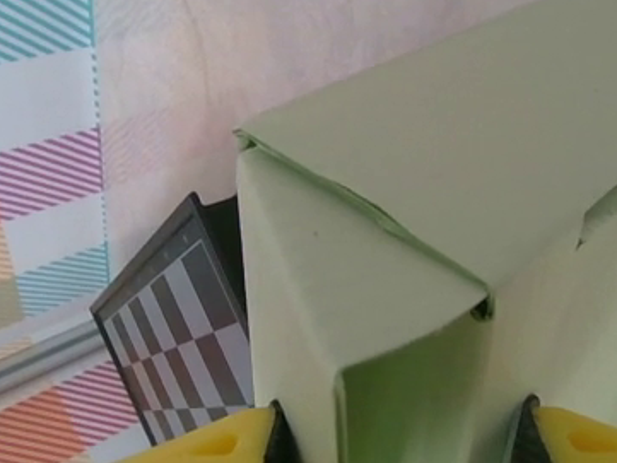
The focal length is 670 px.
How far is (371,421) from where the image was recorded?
6.8 centimetres

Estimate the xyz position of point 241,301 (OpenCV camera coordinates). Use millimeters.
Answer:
(-28, 30, 297)

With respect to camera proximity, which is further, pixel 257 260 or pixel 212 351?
pixel 212 351

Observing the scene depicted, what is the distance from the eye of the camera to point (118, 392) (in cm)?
82.9

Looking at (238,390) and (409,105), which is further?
(238,390)

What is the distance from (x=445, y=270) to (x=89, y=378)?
0.82 m

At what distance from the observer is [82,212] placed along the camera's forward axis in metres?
0.67

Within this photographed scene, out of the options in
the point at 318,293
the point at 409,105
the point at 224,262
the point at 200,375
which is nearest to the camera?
the point at 318,293

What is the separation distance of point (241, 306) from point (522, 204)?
22.6 centimetres

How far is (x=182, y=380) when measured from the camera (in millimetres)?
437

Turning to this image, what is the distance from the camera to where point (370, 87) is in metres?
0.10

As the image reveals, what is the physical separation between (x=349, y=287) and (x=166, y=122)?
0.36 metres

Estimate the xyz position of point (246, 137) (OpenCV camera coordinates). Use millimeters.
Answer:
(-8, -13, 95)

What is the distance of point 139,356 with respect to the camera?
20.33 inches

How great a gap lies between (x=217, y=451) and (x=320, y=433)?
0.02 m

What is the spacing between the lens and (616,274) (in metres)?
0.10

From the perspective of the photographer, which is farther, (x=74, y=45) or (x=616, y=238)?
(x=74, y=45)

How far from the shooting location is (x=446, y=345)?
0.07 m

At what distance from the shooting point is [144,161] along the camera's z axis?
475 mm

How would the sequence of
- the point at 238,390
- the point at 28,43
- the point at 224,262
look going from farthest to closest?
the point at 28,43
the point at 238,390
the point at 224,262

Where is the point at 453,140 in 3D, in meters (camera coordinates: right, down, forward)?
(0.019, -0.012, 0.088)

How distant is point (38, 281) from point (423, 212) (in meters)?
0.70

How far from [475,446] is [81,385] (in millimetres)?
808
